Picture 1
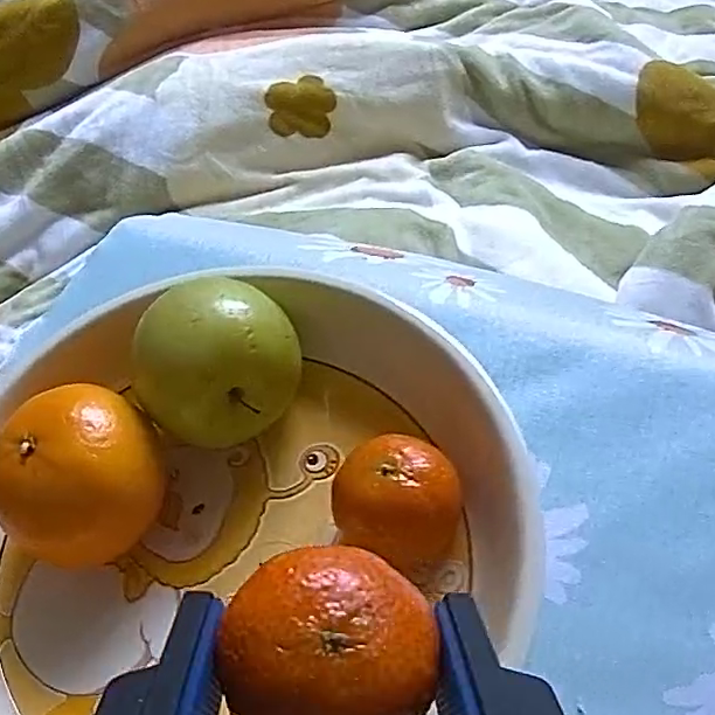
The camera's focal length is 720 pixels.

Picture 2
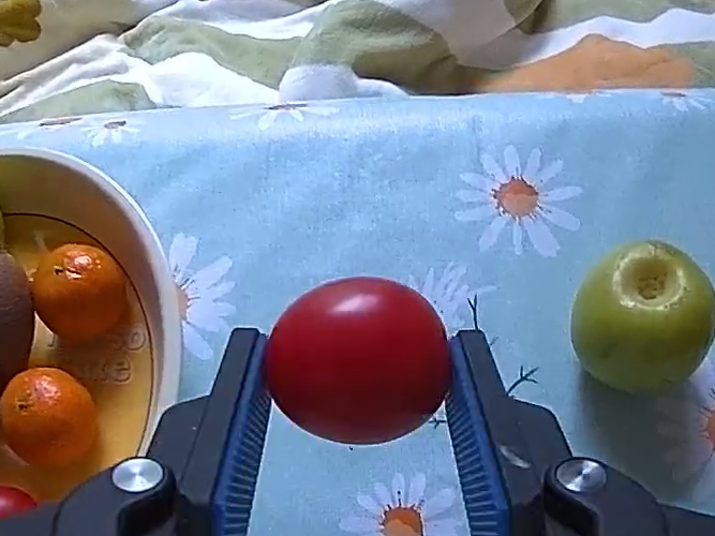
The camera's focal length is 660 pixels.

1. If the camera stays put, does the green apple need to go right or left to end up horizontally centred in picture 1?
right
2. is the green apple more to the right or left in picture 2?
right
